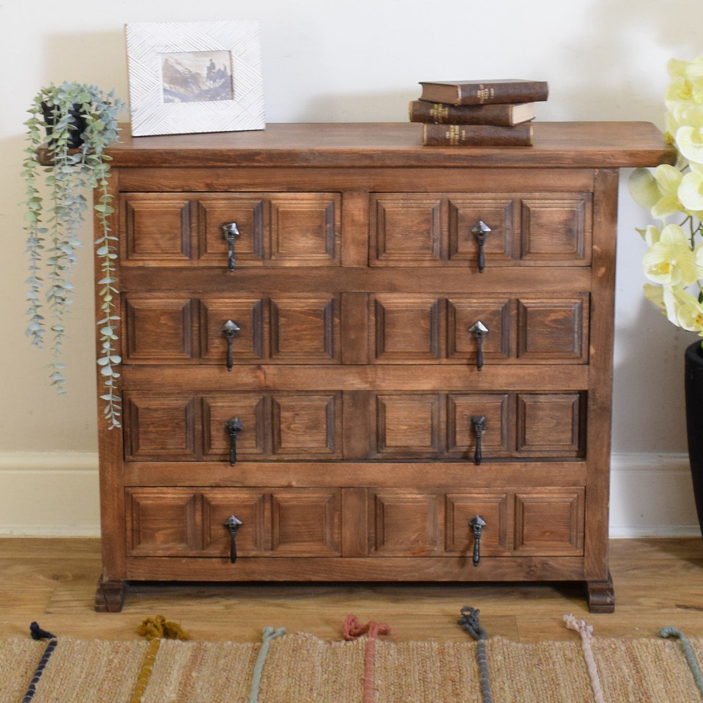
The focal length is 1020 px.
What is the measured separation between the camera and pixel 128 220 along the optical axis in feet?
6.48

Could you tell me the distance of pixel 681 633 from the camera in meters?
2.05

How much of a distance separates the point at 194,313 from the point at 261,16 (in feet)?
2.38

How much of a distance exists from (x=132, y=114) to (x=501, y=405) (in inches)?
37.3

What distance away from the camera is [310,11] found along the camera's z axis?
7.48ft

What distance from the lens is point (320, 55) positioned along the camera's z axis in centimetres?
230

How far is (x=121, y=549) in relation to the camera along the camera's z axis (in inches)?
84.3

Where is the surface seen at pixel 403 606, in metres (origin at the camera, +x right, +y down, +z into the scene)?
(0.11, 0.55, 2.19)

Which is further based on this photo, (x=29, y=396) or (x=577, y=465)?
(x=29, y=396)

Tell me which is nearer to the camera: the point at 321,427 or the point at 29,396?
the point at 321,427

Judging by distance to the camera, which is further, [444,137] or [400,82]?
[400,82]

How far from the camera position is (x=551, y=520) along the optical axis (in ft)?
6.96

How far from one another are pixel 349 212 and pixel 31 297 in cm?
63

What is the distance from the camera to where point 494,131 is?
1950 millimetres

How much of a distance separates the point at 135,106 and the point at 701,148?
1.10 m

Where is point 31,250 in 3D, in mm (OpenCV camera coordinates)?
(-619, -195, 1978)

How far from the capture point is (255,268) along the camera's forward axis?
6.56 ft

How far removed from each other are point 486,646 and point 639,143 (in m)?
1.03

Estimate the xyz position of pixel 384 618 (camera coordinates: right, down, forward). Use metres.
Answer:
(0.07, 0.56, 2.14)

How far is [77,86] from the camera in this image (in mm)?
1890

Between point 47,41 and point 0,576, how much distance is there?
47.7 inches
